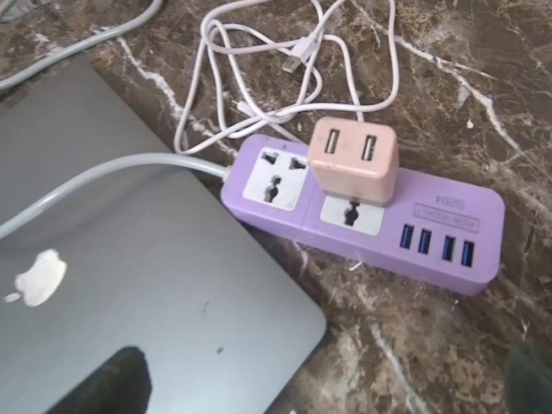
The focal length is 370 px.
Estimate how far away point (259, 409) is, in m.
0.185
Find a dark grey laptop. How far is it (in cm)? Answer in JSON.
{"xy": [58, 283], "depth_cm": 22.8}
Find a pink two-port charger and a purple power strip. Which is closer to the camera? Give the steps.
Pink two-port charger: at (351, 161), depth ~ 17.2 cm
Purple power strip: at (372, 220), depth ~ 20.4 cm
Comparison: 17.2 < 20.4
Answer: pink two-port charger
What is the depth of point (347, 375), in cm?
19.9
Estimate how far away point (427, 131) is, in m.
0.260
